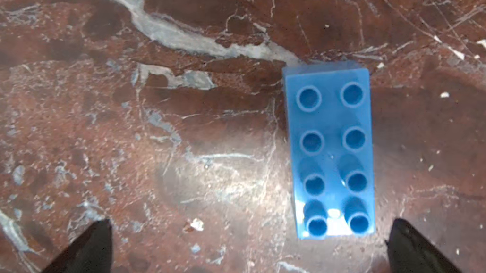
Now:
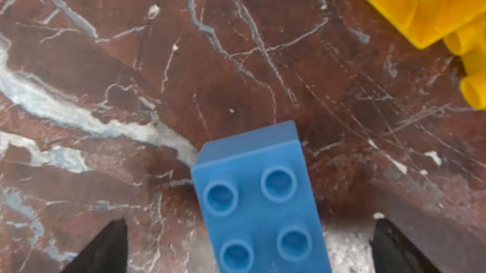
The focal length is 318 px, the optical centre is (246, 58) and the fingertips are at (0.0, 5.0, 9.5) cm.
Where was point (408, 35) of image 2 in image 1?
out of view
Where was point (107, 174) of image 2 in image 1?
[231, 88]
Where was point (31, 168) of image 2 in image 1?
[168, 90]
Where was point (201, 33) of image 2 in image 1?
out of view
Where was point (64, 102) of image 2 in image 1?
[193, 34]
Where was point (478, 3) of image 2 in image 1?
out of view
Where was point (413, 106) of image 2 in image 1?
[466, 6]
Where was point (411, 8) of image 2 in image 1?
out of view
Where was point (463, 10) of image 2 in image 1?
out of view
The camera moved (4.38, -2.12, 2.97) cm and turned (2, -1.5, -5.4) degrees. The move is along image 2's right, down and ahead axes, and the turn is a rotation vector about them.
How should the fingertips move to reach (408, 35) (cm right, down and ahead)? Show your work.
In image 1: out of view, so can't triangulate
Depth ≈ 9.0 cm
Right of the camera = (x − centre x) × depth / focal length = (408 − 246) × 9.0 / 318 = 4.6 cm
Down from the camera = (y − centre y) × depth / focal length = (35 − 58) × 9.0 / 318 = -0.7 cm
Offset = (right, down, depth) − fingertips = (4.6, -0.7, 9.0) − (0.0, 5.0, 9.5) = (4.6, -5.7, -0.5) cm
Between the fingers? no
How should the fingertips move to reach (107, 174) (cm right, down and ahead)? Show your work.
In image 1: (231, 88)
Lens distortion: small
With the camera's turn undone = (231, 88) rotated by (-2, 1.5, 5.4) degrees = (236, 98)
Parallax in x = 236 − 107 = 129 px
Pixels from centre = 236 − 246 = -10 px
Depth = (focal length × move right − pixels from centre × move ahead) / parallax = (318 × 4.38 − (-10) × 2.97) / 129 = (1392.84 − (-29.7)) / 129 = 1422.54 / 129 = 11.0 cm
Right of the camera ≈ -4.8 cm
Down from the camera ≈ 3.8 cm
Offset = (right, down, depth) − fingertips = (-4.8, 3.8, 11.0) − (0.0, 5.0, 9.5) = (-4.8, -1.2, 1.5) cm
Between the fingers? no
